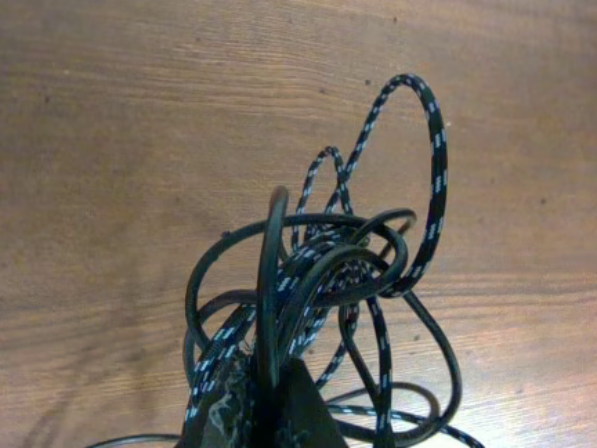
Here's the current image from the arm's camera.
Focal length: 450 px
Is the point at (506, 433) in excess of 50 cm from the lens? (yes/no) no
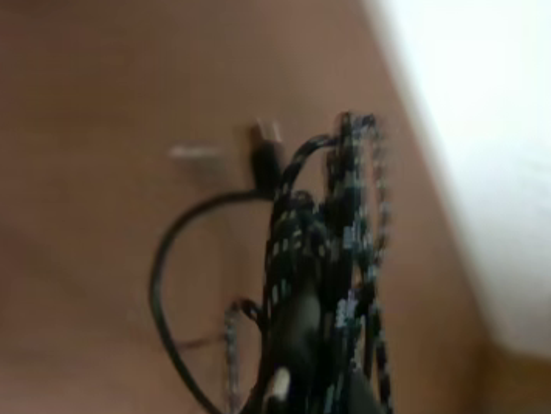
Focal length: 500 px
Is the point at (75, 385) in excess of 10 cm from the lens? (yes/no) yes
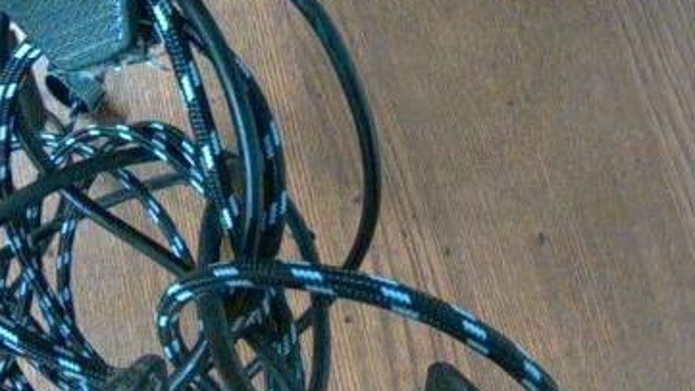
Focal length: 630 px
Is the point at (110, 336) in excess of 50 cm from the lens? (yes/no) no
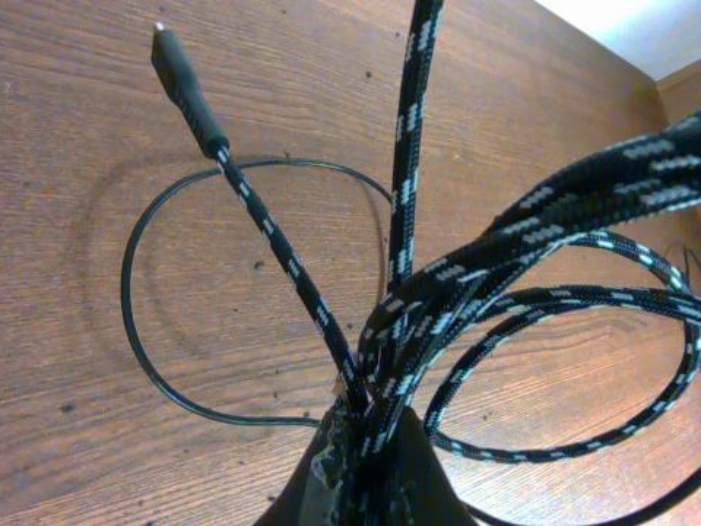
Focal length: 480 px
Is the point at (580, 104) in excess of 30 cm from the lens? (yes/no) yes
